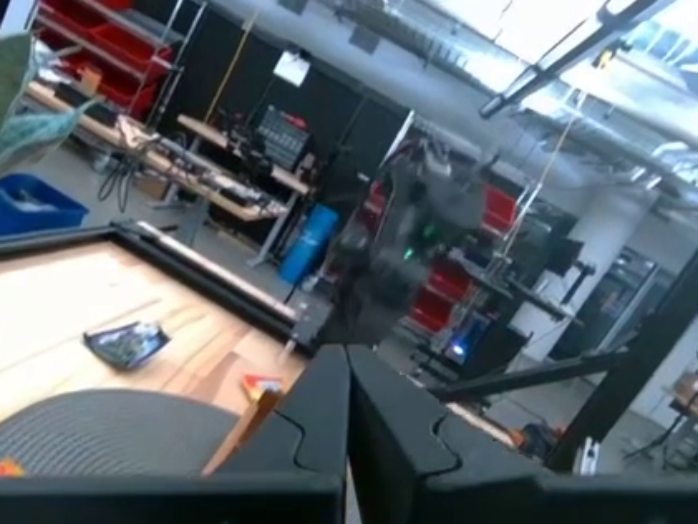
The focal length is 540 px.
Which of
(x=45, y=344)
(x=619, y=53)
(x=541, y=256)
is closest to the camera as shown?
(x=45, y=344)

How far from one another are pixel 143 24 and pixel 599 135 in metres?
4.084

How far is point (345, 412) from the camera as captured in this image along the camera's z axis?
2.97 inches

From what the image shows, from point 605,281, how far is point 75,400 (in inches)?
200.06

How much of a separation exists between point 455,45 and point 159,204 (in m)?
2.786

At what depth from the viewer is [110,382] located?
0.449 metres

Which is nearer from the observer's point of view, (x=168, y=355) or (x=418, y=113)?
(x=168, y=355)

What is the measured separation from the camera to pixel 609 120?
15.250 feet

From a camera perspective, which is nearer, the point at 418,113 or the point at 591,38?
the point at 591,38

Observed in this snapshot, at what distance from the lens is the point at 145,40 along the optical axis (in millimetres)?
4531

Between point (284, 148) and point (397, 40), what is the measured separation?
134.3 centimetres

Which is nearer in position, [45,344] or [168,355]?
[45,344]

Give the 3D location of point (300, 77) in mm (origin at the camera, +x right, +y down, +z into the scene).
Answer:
(-437, -1634, 4784)

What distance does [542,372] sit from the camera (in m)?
0.753

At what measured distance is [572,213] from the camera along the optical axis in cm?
478.4

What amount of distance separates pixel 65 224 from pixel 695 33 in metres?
3.961

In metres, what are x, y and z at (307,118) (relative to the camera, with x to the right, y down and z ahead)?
(-0.380, -1.271, 4.798)

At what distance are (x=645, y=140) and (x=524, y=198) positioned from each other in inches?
40.58

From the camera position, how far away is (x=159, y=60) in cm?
457.0

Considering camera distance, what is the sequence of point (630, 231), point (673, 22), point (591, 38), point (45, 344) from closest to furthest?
point (45, 344), point (591, 38), point (673, 22), point (630, 231)

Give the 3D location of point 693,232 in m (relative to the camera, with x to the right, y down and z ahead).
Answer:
(2.872, -0.237, 4.767)

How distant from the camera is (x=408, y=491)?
0.064m

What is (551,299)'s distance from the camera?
412.7 cm
